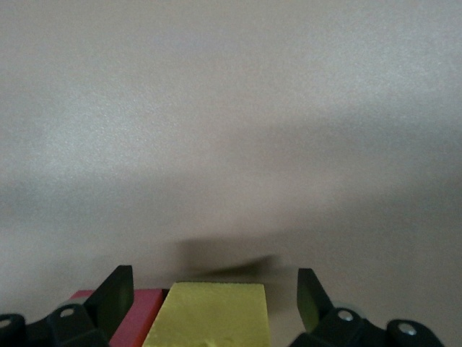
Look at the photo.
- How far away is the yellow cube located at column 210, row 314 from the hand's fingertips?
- 1.9cm
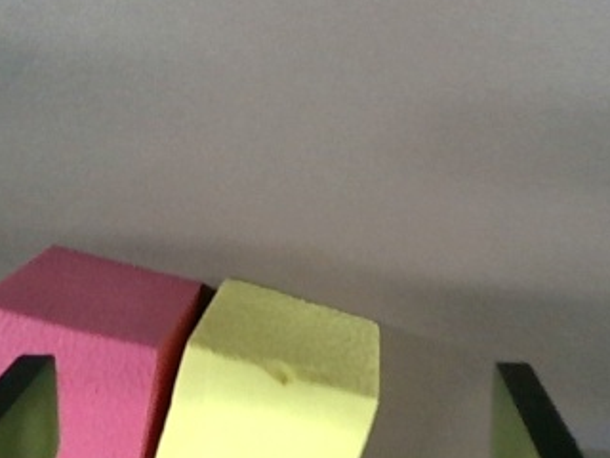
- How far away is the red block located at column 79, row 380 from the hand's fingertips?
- 8.5cm
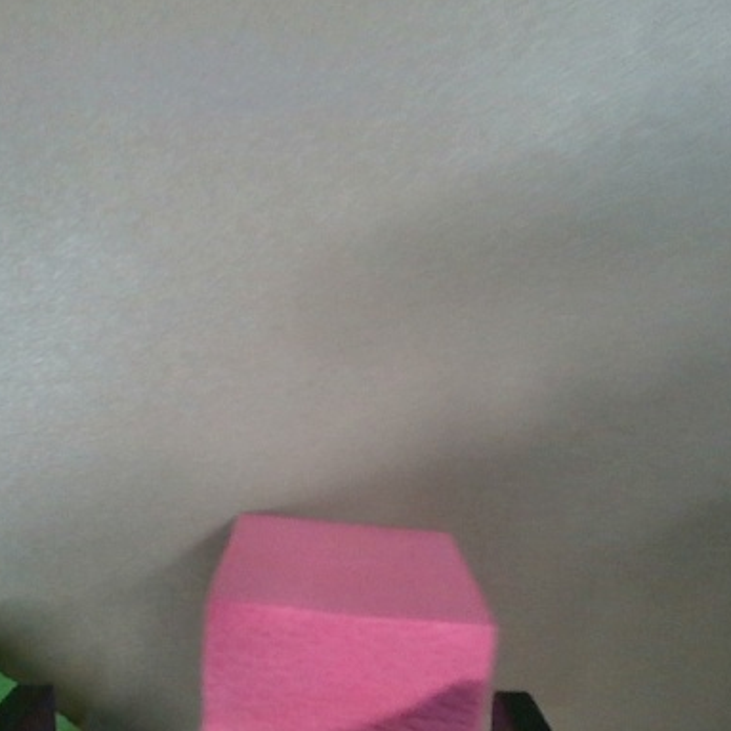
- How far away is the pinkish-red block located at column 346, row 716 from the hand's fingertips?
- 2.0cm
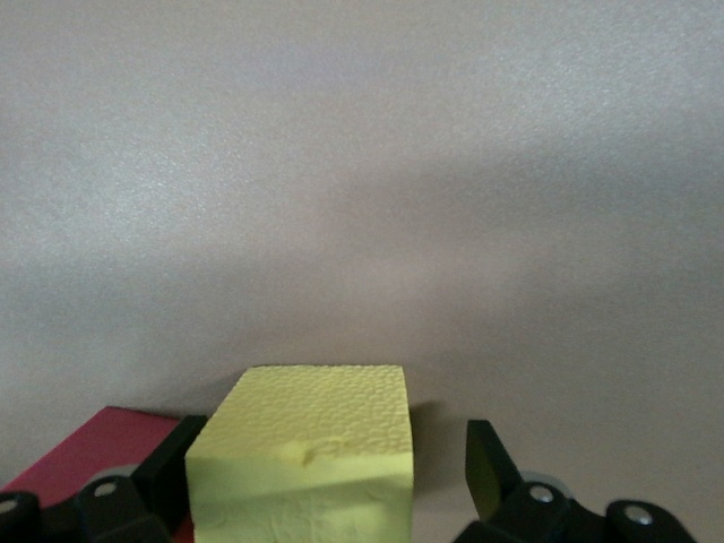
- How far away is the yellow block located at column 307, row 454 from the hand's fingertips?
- 5.4cm
